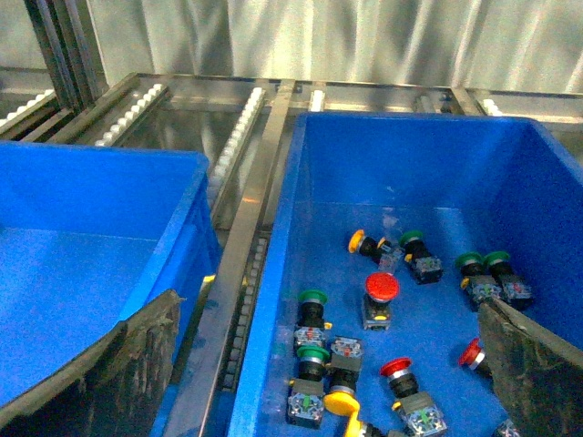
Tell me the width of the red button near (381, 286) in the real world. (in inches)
1.6 inches, roughly.
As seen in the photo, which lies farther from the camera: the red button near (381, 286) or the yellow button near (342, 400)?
The more distant is the red button.
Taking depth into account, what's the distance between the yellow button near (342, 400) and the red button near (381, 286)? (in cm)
Roughly 14.4 centimetres in a straight line.
